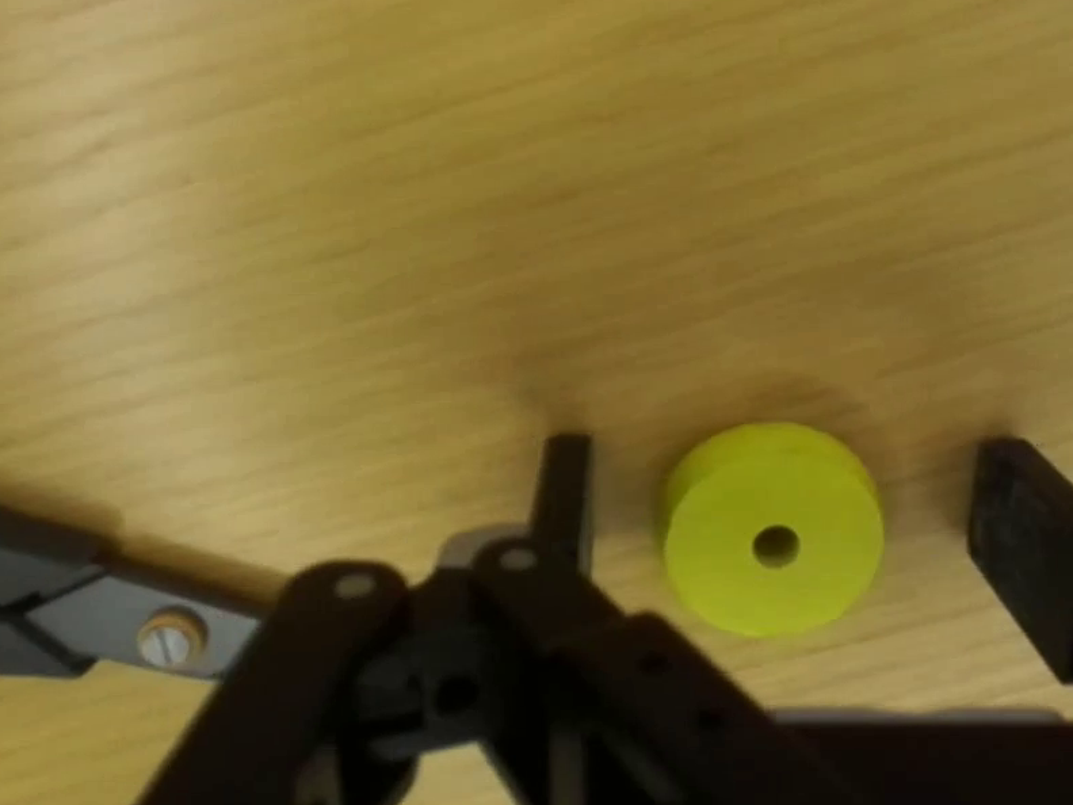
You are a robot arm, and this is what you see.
Query: Estimate depth: the yellow block at (768, 522). Tell me briefly.
Result: Along the camera's viewing axis, the yellow block at (768, 522) is 16.1 cm out.
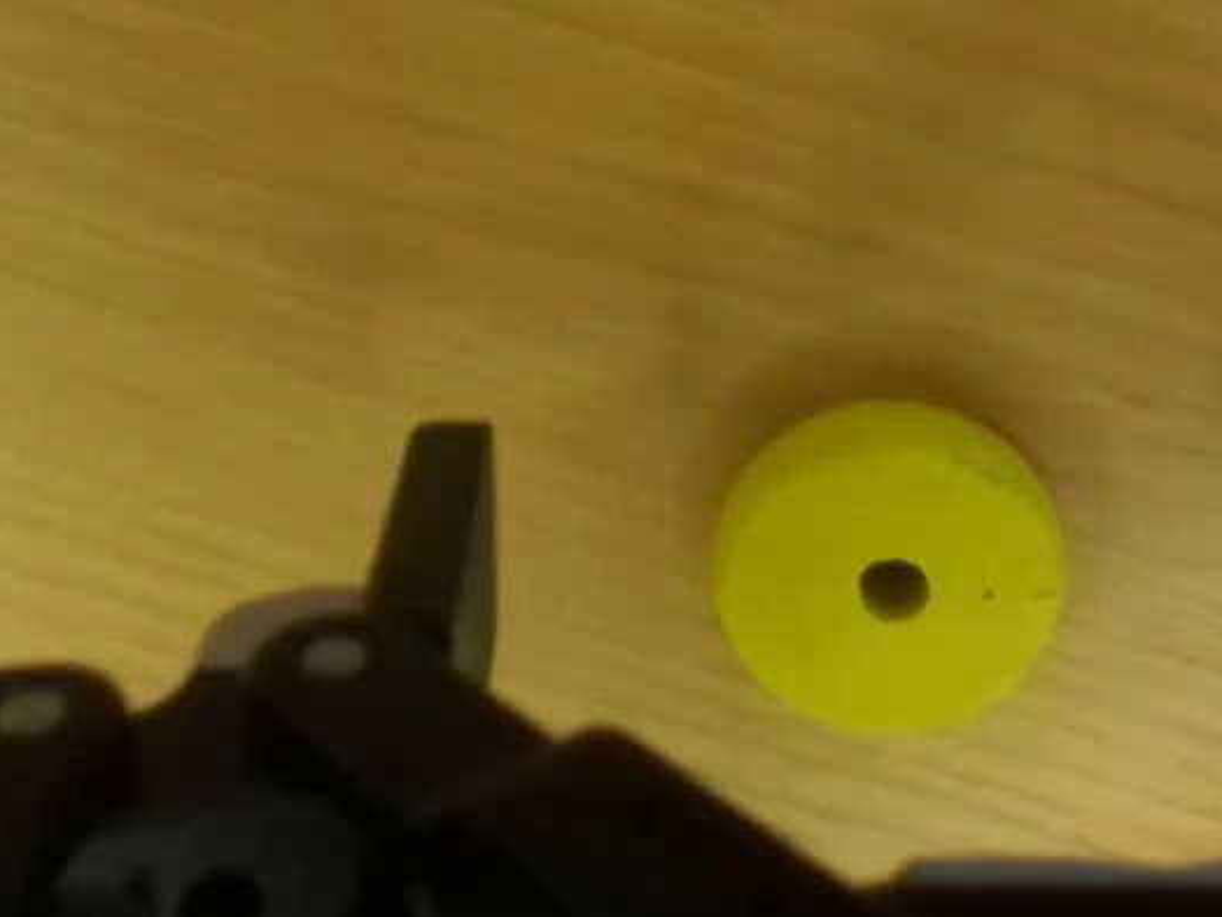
Query: Estimate depth: the pierced yellow disc at (892, 540). Tell me briefly.
Result: Along the camera's viewing axis, the pierced yellow disc at (892, 540) is 17.7 cm out.
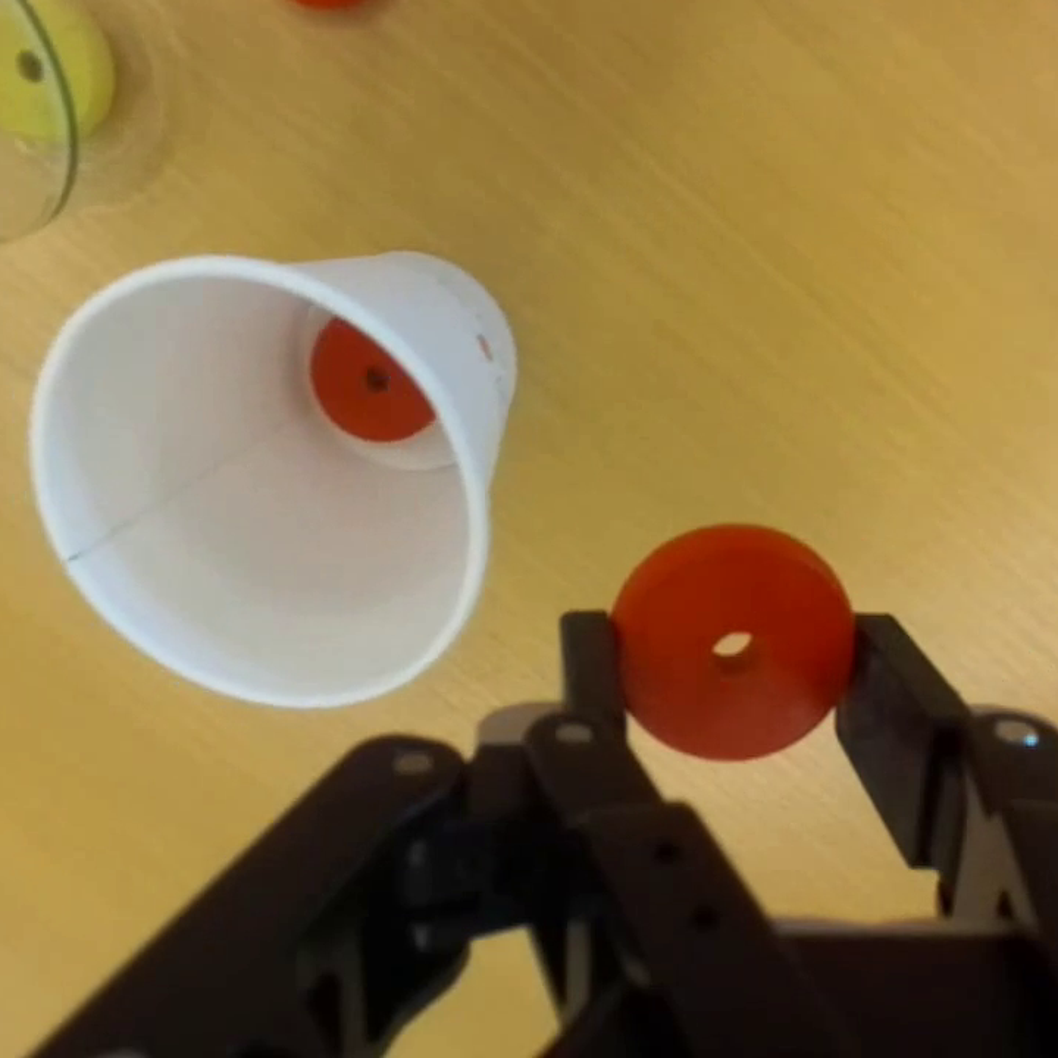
Query: Estimate depth: the white cup at (268, 541). Tell me briefly.
Result: Along the camera's viewing axis, the white cup at (268, 541) is 25.8 cm out.
